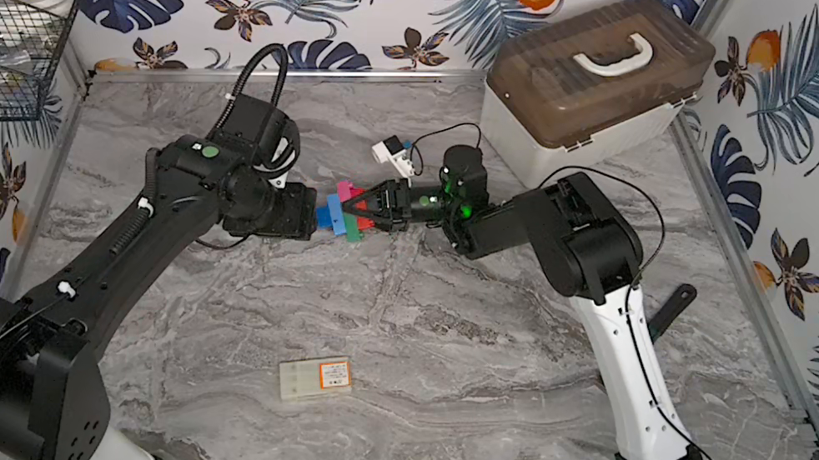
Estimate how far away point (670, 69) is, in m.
0.966
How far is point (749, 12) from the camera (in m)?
1.093
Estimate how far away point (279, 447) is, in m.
0.818
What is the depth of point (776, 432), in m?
0.829
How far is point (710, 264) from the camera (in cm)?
98.5
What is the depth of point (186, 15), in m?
1.176
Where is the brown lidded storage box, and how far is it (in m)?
(632, 60), 0.966 m
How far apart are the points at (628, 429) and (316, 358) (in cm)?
40.8
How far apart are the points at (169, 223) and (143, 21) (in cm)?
75.6
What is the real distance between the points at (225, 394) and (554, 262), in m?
0.485
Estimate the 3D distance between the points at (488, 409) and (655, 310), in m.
0.306
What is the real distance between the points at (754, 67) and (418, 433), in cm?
80.7
